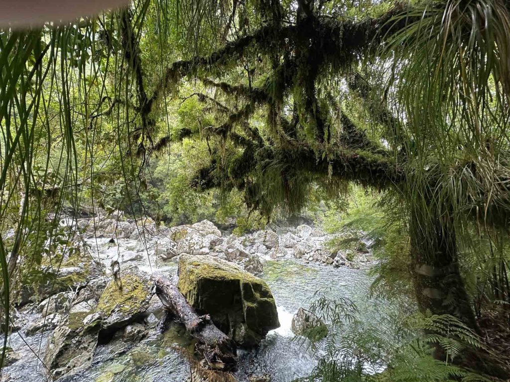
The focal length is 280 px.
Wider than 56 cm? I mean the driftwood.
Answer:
No
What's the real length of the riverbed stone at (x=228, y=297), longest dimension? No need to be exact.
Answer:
195 cm
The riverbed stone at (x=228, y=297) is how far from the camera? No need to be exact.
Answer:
469 cm
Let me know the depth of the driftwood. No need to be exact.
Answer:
416 cm
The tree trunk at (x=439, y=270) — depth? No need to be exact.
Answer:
282 cm
